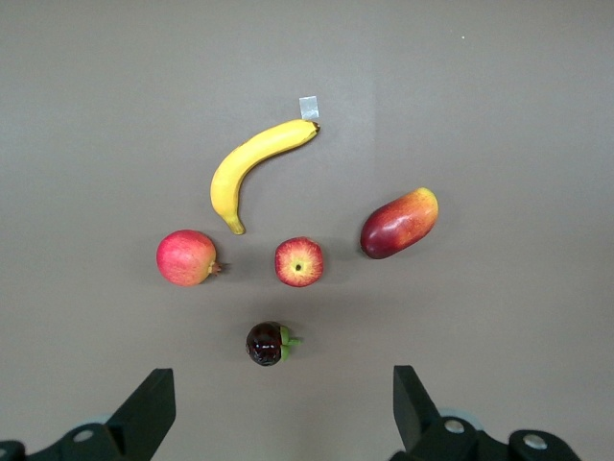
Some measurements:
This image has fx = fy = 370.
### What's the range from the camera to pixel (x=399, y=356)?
~57.3 centimeters

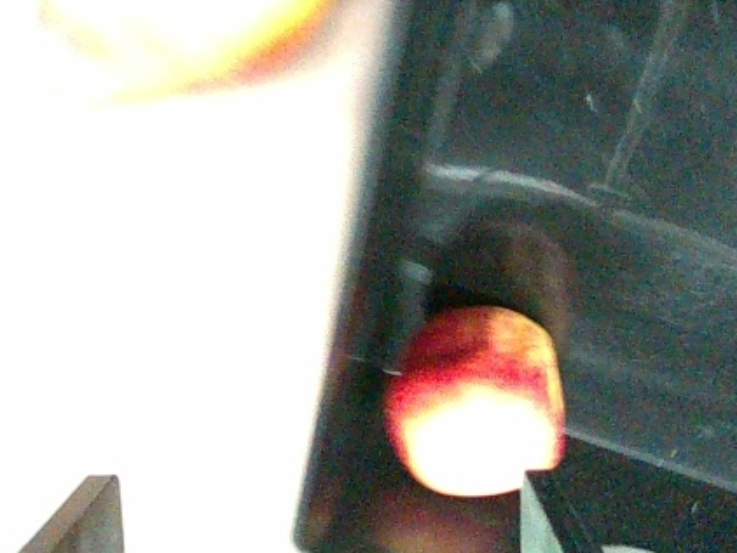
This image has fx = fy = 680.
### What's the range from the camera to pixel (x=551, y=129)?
~23.9 centimeters

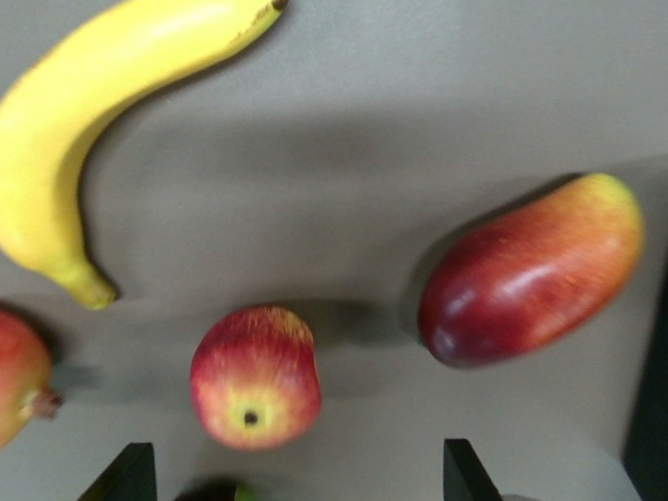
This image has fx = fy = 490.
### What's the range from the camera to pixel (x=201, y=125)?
~24.1 centimeters

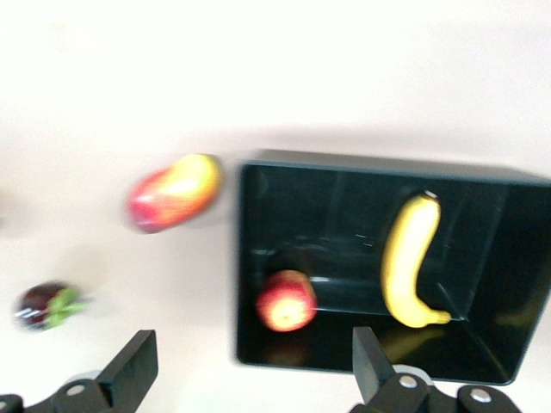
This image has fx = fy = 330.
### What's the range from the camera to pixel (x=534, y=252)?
~35.9 centimeters

